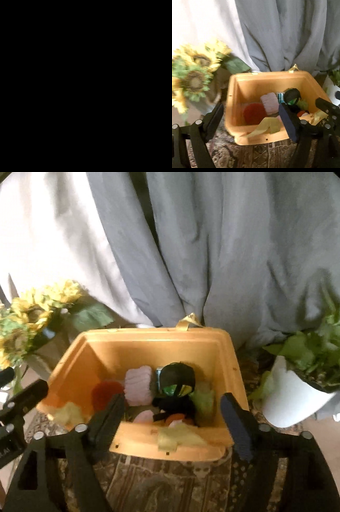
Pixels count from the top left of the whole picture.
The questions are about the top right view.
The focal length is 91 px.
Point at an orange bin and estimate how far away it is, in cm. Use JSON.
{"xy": [235, 98], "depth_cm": 23.8}
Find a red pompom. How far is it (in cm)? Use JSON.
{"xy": [253, 112], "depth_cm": 27.9}
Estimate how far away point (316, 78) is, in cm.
42.4
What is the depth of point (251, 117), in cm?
27.3
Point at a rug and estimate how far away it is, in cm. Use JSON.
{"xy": [252, 157], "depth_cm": 20.4}
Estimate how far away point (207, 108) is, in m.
0.288
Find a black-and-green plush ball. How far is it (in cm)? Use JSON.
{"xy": [292, 96], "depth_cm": 27.3}
